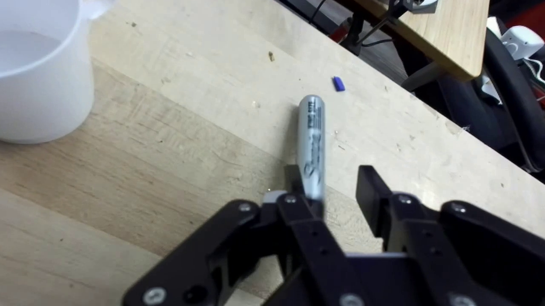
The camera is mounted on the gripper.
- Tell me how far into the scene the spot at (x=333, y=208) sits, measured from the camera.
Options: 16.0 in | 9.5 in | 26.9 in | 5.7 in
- 9.5 in
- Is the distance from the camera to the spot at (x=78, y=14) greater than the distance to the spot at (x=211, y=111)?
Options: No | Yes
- No
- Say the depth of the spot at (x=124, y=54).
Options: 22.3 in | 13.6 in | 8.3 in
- 8.3 in
